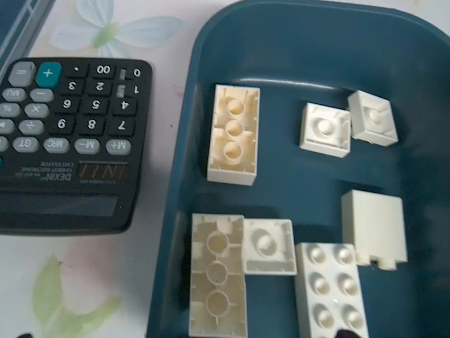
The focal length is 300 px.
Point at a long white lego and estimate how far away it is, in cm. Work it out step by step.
Location: (331, 297)
Opposite edges: (297, 309), (363, 302)
Apparent size = sqrt((363 - 297)^2 + (309 - 302)^2) = 66 px
True size: about 3.6 cm
Distance from the camera = focal length * true size / apparent size = 300 * 3.6 / 66 = 16.4 cm
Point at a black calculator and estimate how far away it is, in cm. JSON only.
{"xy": [62, 142], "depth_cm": 20.6}
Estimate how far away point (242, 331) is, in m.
0.170
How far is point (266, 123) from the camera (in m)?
0.234
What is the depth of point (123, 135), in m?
0.210
